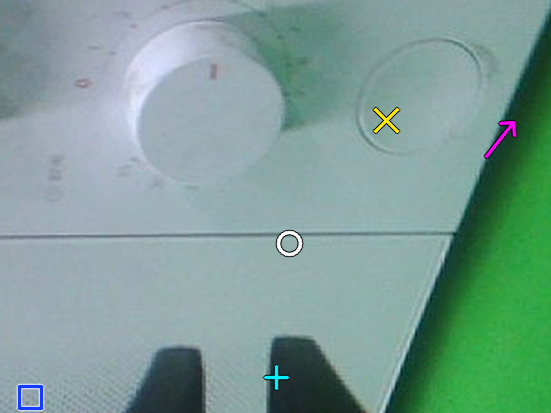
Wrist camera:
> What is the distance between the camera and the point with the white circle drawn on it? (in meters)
0.261
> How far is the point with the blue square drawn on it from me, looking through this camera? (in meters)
0.269
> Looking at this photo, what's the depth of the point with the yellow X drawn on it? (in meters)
0.243
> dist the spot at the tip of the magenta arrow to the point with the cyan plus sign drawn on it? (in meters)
0.186
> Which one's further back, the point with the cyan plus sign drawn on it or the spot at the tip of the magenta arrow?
spot at the tip of the magenta arrow
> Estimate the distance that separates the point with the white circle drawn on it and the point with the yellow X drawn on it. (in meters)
0.045
